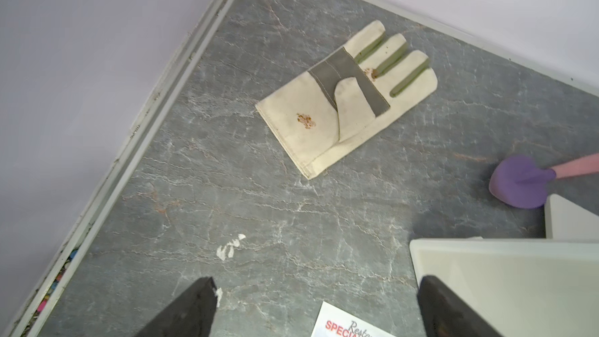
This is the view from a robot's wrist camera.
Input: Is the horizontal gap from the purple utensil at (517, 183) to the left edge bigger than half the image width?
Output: Yes.
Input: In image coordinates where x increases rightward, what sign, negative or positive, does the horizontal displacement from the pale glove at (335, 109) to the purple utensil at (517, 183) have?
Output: Positive.
